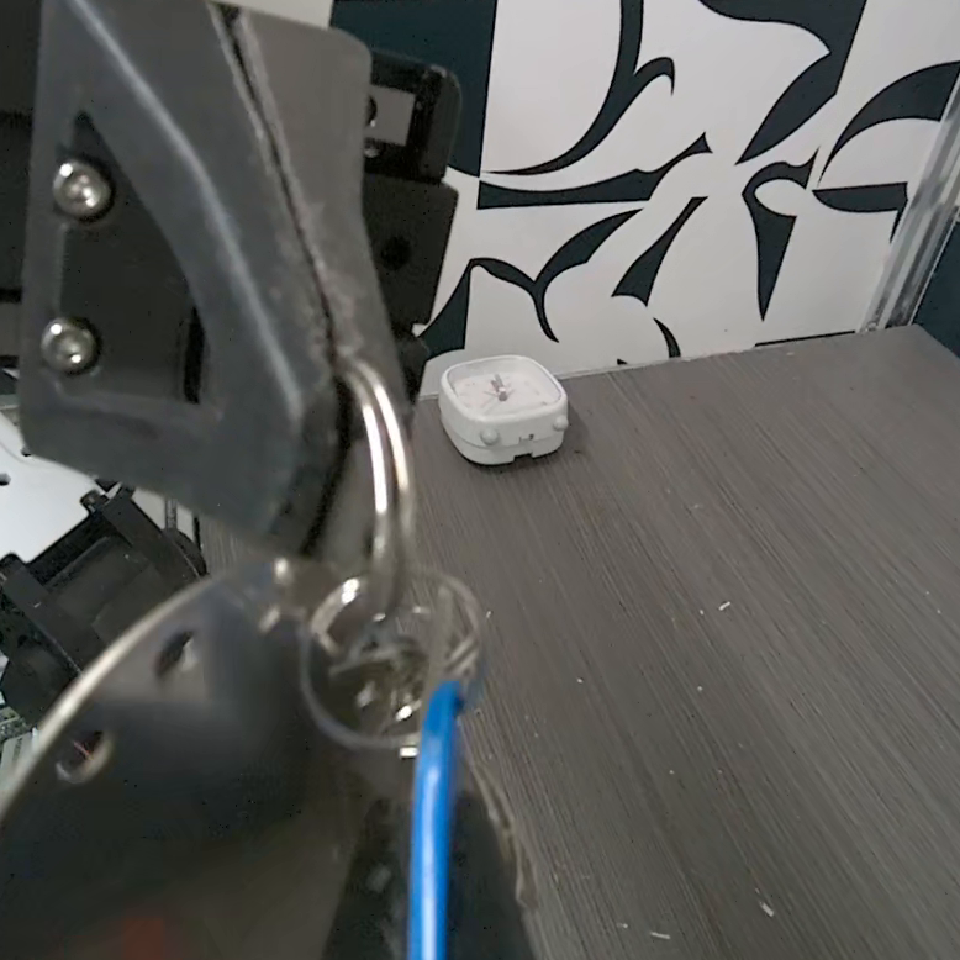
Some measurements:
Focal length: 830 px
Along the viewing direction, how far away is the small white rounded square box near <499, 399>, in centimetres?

The distance from the camera to the small white rounded square box near <499, 399> is 65 centimetres.

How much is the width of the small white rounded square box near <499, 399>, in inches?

In reality, the small white rounded square box near <499, 399> is 4 inches wide.

